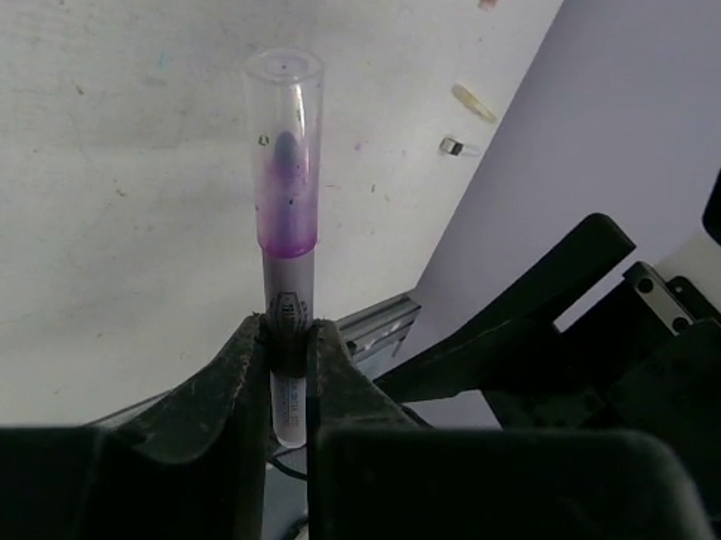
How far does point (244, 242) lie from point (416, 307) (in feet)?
1.652

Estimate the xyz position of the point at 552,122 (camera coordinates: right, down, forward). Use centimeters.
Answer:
(23.4, -18.1, 73.1)

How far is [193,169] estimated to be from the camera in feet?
0.971

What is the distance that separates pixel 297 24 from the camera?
0.304m

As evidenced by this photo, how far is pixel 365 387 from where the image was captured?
0.097 m

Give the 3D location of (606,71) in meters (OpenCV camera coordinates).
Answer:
(0.285, -0.231, 0.697)

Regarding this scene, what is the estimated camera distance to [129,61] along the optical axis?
0.747 ft

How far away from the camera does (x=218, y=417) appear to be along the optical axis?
82 mm

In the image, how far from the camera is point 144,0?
0.219 m

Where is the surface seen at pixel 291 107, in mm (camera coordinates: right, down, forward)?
(-12, -28, 98)

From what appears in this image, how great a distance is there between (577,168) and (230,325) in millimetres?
499

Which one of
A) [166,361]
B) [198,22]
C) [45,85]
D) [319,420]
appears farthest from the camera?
[166,361]

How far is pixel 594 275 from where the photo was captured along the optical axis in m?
0.233

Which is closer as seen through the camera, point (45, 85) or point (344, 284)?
point (45, 85)

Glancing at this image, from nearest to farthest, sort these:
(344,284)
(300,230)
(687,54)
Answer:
(300,230) → (344,284) → (687,54)

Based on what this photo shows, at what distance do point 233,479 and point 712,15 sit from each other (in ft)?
2.489

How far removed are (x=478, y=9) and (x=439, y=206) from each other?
0.814ft

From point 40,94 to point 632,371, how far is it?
0.790ft

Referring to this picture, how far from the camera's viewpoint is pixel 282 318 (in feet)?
0.423

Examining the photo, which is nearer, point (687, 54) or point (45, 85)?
point (45, 85)

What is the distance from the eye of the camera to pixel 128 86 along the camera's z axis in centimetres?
23.3

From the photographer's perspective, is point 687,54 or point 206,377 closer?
point 206,377

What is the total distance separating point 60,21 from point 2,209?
7.5 cm
